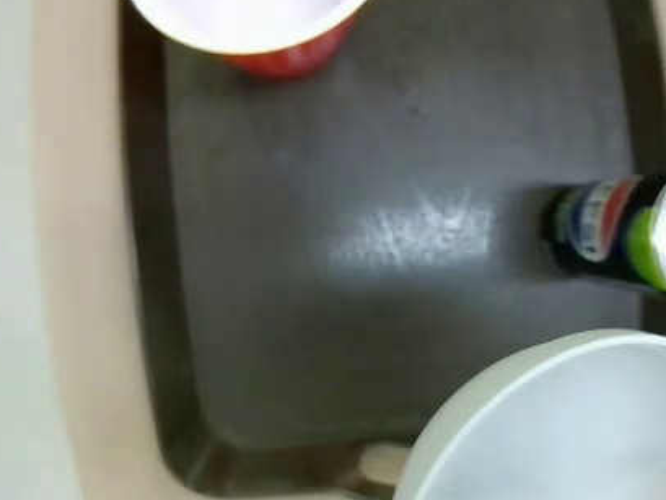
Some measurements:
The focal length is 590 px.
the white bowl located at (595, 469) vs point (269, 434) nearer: white bowl located at (595, 469)
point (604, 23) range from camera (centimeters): 30
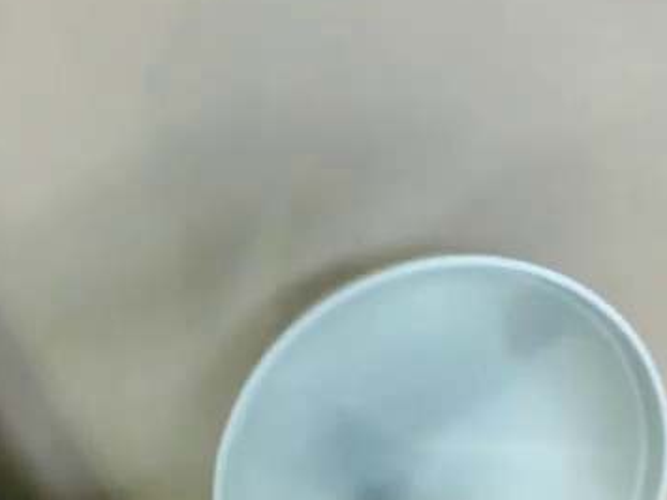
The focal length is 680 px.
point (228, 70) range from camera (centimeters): 17
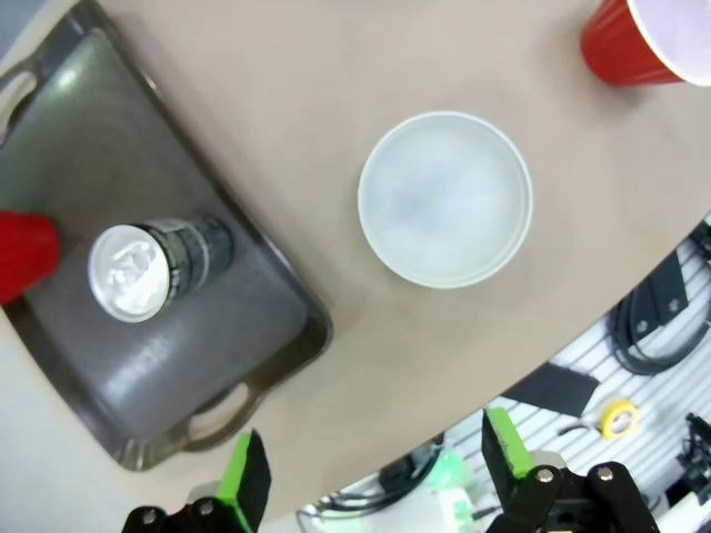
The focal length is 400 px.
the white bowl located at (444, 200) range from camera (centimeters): 29
